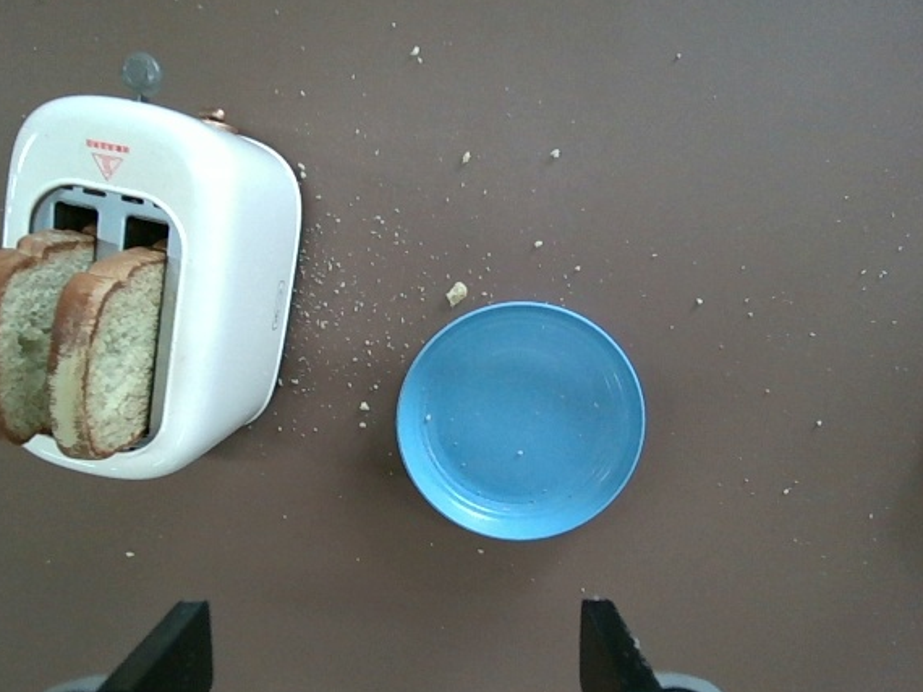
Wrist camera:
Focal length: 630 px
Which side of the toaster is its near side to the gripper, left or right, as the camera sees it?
Right.
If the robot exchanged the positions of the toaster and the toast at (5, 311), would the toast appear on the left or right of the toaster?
Right.
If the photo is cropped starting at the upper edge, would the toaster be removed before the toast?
Yes.
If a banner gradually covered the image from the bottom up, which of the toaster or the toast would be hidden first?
The toast.
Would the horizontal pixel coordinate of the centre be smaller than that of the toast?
No.
